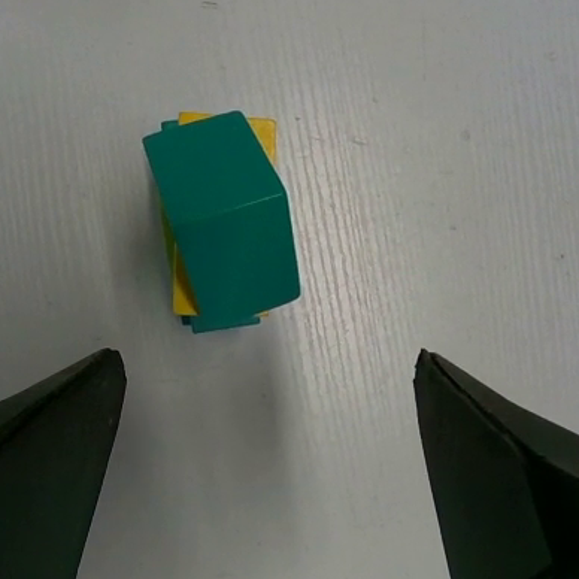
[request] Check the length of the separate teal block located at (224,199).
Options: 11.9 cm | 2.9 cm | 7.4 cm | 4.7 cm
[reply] 4.7 cm
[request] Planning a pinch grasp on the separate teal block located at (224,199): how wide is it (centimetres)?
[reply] 2.5 cm
